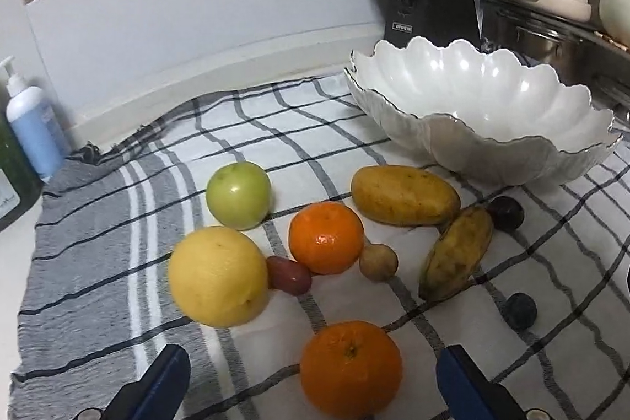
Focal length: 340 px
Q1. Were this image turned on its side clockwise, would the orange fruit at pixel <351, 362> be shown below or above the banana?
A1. above

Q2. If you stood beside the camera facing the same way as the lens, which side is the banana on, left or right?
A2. right

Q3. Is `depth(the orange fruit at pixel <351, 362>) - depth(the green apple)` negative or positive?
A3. negative

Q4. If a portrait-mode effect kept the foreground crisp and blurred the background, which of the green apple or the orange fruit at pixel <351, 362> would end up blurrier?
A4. the green apple

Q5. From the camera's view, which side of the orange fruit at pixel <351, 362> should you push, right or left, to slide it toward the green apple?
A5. right

